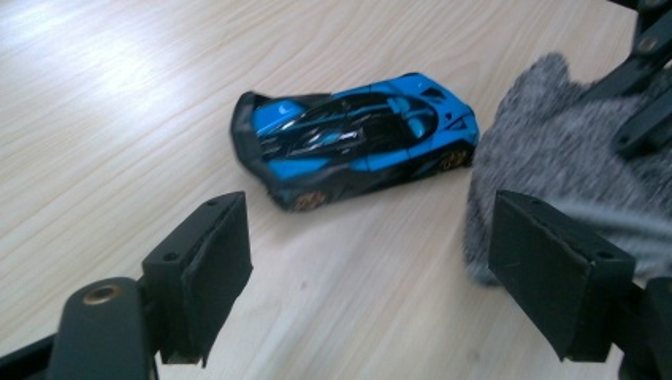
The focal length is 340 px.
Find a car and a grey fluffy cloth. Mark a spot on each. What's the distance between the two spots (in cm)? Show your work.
Car: pixel (330, 146), depth ~ 18.1 cm
Grey fluffy cloth: pixel (544, 157), depth ~ 14.9 cm
Difference in the image plane ~ 9.4 cm
Depth difference = 18.1 - 14.9 = 3.2 cm
Straight-line distance = sqrt(difference in the image plane**2 + depth difference**2) = sqrt(9.4**2 + 3.2**2) = 9.9 cm
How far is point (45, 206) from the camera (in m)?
0.18
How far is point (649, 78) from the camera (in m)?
0.14
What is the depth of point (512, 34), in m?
0.31
